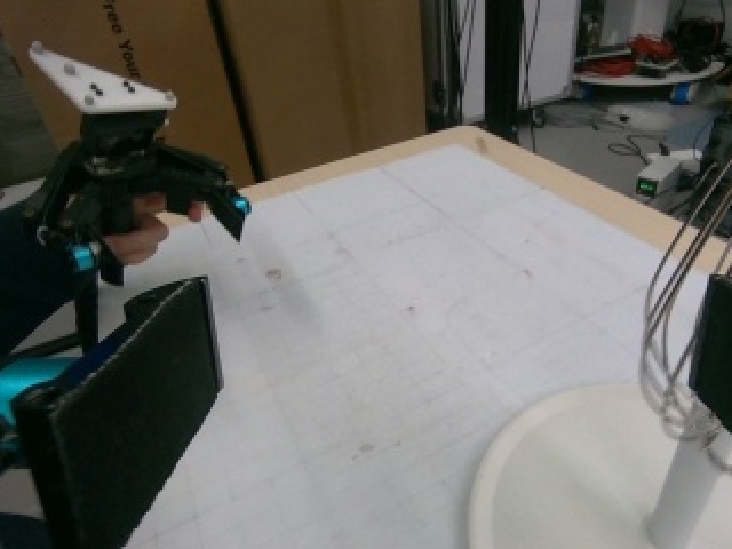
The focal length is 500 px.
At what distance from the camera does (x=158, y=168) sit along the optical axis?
1.288ft

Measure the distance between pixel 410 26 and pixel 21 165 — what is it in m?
1.835

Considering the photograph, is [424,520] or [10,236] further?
[10,236]

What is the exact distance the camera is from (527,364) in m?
0.372

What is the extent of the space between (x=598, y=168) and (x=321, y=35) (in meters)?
1.241

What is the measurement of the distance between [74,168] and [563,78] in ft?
8.874

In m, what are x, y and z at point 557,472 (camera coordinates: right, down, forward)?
(0.114, 0.118, 0.287)

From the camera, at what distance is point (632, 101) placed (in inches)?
102.01

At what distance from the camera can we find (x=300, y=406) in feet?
1.224

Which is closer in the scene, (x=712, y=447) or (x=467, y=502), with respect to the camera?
(x=712, y=447)

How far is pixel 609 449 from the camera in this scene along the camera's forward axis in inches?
11.55

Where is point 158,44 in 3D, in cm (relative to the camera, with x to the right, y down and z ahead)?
(-71.2, -79.6, 176.2)

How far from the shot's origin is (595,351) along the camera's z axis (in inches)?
14.67

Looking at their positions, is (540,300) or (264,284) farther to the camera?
(264,284)

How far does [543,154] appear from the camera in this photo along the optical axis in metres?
2.204

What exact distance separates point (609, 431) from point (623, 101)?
2830 millimetres

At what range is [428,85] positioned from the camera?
2.249 meters
